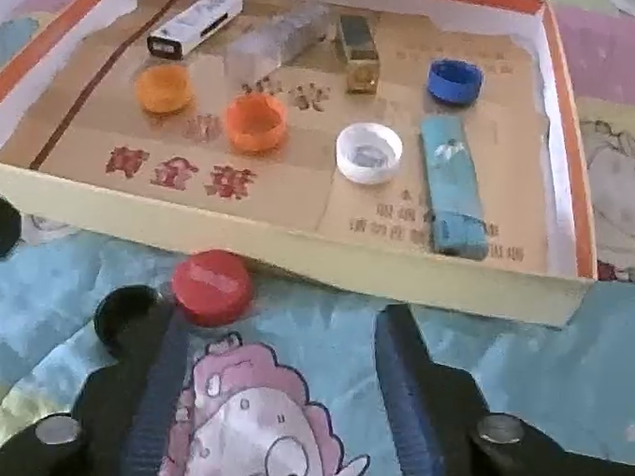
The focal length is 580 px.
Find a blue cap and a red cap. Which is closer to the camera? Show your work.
Blue cap: at (454, 83), depth ~ 29.3 cm
Red cap: at (209, 281), depth ~ 21.5 cm
Comparison: 21.5 < 29.3
Answer: red cap
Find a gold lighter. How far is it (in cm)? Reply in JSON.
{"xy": [354, 41], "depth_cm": 31.7}
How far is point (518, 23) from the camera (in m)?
0.351
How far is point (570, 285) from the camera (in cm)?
18.9
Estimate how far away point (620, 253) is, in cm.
23.3
